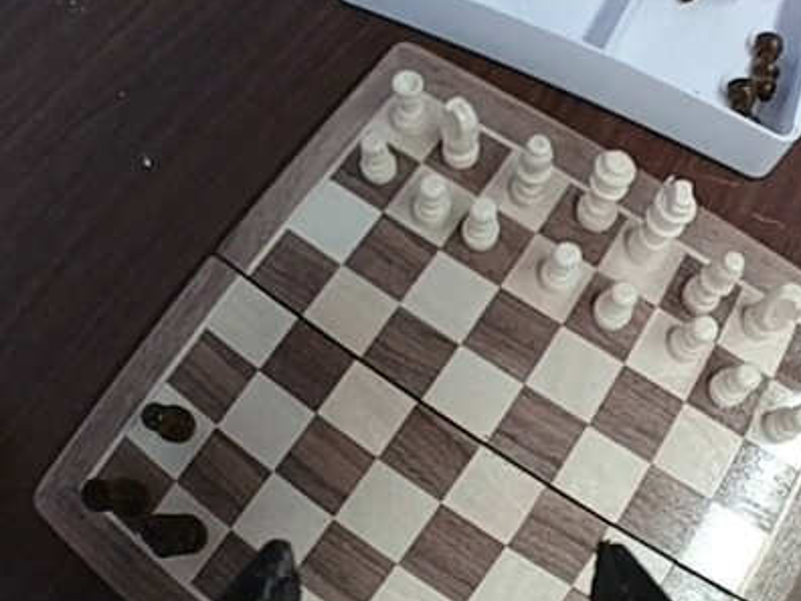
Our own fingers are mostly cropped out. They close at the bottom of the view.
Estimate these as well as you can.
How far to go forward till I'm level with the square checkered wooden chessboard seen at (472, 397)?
~5.9 in
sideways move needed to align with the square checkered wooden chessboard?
0.4 in to the right
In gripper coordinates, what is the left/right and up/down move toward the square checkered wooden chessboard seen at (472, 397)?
0.4 in to the right, then 3.4 in down
